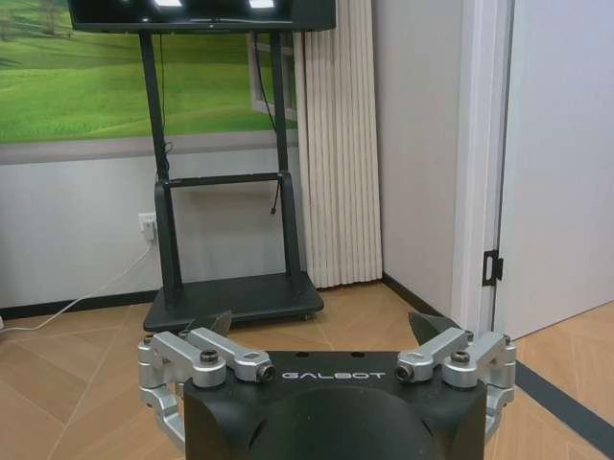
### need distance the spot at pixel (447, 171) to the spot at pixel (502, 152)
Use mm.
180 mm

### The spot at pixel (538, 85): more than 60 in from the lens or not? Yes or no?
no

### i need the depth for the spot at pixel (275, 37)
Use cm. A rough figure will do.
153 cm

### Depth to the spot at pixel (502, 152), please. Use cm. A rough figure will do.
118 cm

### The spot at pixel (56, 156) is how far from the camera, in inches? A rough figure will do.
63 in

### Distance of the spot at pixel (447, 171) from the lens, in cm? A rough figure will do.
130 cm

